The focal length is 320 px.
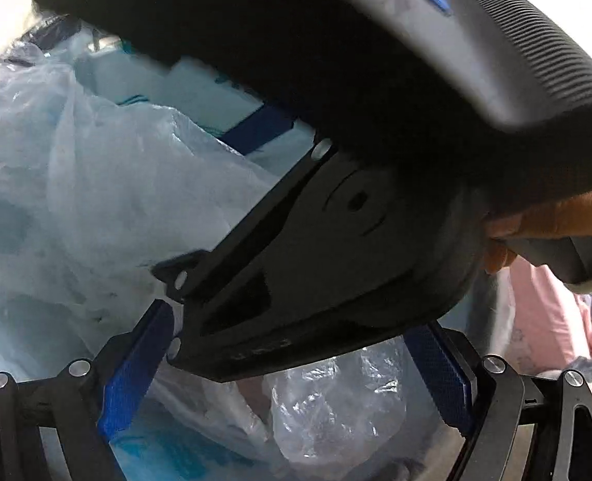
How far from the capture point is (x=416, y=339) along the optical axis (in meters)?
0.105

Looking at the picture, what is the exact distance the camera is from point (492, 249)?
87 millimetres

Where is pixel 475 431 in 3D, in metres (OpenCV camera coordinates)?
(0.042, 0.046, 0.056)

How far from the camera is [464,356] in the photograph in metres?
0.080

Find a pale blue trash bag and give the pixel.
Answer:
(206, 102)

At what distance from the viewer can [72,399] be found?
0.180 ft

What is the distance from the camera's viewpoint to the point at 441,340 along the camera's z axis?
0.088 m

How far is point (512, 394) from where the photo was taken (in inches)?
2.39

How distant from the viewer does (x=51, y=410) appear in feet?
0.165

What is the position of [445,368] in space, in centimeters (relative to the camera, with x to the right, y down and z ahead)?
(4.4, 3.8, 8.2)

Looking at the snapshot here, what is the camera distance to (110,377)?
0.065 m
